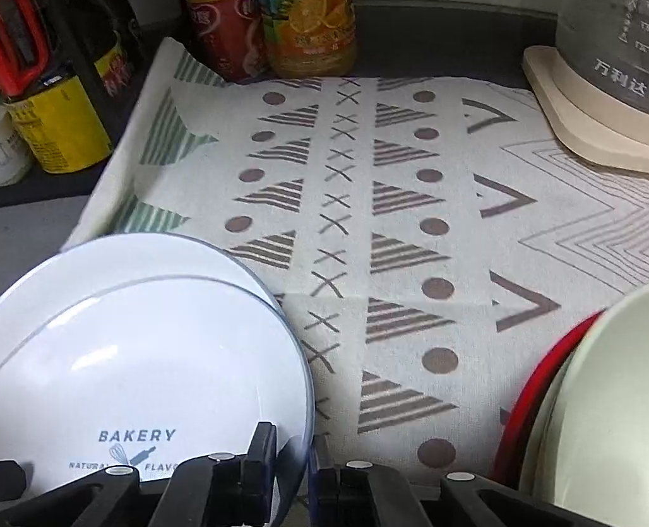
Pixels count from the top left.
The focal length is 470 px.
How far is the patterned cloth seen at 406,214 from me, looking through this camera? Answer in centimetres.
29.7 centimetres
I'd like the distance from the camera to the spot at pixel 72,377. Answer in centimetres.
19.9 centimetres
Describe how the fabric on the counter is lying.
It is spread out mostly flat, with its left edge slightly rumpled.
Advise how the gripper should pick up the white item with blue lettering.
Pinch it gently by the rim.
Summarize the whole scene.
A black gripper is held over a surface covered with a light cloth printed with brown and green geometric shapes. White dishware with a dark rim sits at the left, and red and pale green dishware is at the right. Colorful containers and part of a clear vessel on a beige base stand toward the back.
